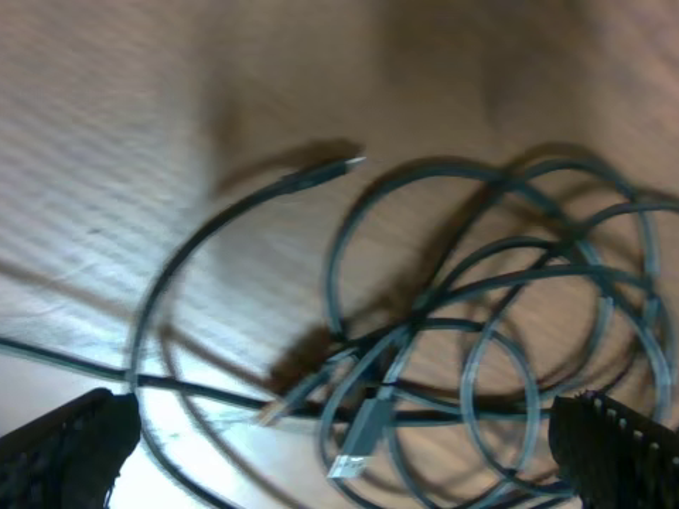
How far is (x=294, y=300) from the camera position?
0.181 metres

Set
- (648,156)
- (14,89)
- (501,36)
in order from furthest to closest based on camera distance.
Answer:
(648,156) > (501,36) > (14,89)

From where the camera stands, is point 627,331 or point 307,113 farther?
point 627,331

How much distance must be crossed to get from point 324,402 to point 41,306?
0.113 metres

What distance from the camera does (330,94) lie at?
0.165 m

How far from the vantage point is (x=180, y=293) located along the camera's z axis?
17.3 centimetres

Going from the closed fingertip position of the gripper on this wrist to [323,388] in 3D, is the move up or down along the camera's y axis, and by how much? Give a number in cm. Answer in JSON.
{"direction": "down", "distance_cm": 2.2}

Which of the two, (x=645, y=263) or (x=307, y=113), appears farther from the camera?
(x=645, y=263)

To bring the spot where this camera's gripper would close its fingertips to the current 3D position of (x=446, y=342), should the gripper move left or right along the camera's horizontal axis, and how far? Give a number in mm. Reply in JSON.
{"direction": "right", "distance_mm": 45}

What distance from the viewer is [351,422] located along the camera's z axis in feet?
0.631

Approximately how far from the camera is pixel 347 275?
7.17 inches

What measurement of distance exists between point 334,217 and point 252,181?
33 millimetres

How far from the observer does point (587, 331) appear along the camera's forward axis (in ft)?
0.682

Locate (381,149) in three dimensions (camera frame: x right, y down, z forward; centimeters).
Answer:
(1.6, -4.0, 17.3)

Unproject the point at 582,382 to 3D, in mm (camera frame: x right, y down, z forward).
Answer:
(115, 61, 214)

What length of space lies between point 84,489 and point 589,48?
21.2cm

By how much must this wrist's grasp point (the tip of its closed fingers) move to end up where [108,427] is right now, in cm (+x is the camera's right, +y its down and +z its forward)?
(-4.7, 0.1, -0.2)

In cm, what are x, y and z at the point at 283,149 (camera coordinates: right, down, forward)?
(-2.0, -3.8, 16.7)

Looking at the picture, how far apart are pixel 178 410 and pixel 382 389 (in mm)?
82

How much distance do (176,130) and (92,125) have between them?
0.027 meters

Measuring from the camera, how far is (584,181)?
0.623ft

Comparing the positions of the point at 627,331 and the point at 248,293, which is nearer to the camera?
the point at 248,293

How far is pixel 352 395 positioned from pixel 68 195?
132mm

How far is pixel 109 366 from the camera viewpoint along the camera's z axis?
0.175 meters

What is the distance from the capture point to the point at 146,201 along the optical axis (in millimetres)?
163

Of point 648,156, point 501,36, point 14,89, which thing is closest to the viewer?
point 14,89

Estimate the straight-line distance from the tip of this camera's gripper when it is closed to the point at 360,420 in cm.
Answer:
9.9
